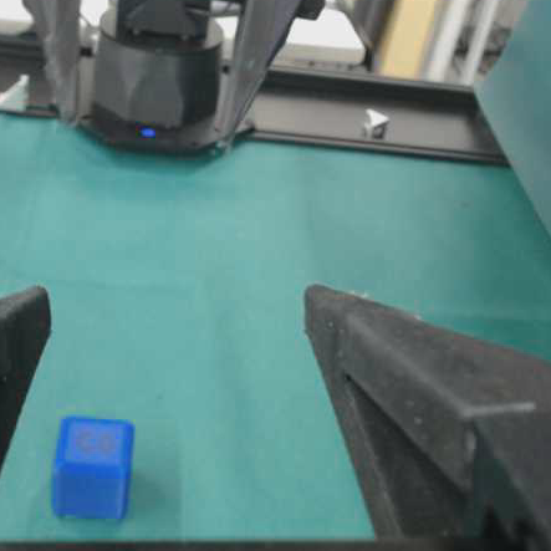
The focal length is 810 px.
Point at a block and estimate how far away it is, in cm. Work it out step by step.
Location: (93, 465)
Opposite edges: (87, 518), (96, 420)
Apparent span = √((96 − 87)² + (518 − 420)²) = 98 px
True span ≈ 5.0 cm
Depth = focal length × true span / apparent span = 810 × 5.0 / 98 = 41.3 cm
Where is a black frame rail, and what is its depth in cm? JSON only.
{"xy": [394, 116], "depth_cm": 84.2}
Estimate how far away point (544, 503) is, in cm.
7.8
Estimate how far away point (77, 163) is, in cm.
70.1
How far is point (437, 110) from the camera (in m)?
0.87
